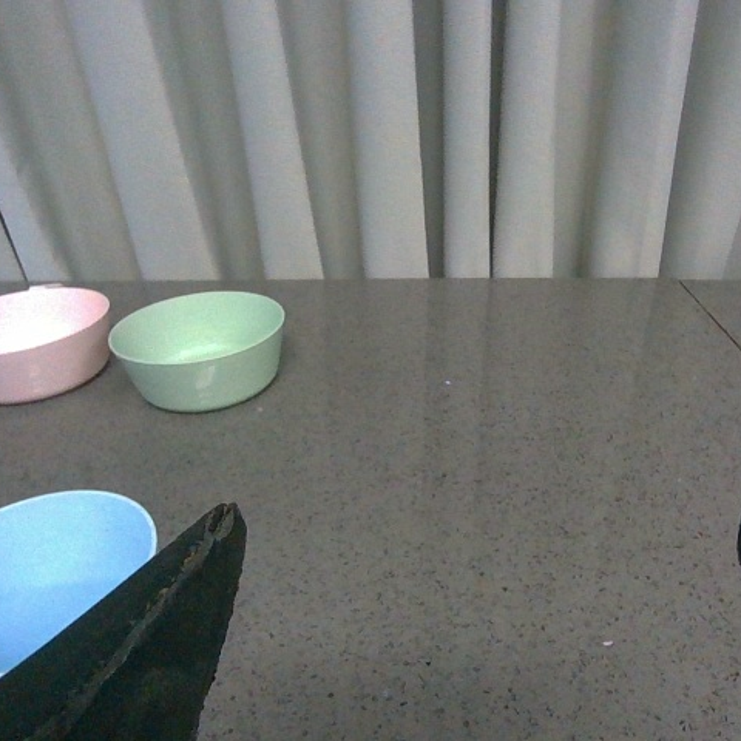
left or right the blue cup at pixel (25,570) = Left.
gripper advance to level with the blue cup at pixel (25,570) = 8.3 centimetres.
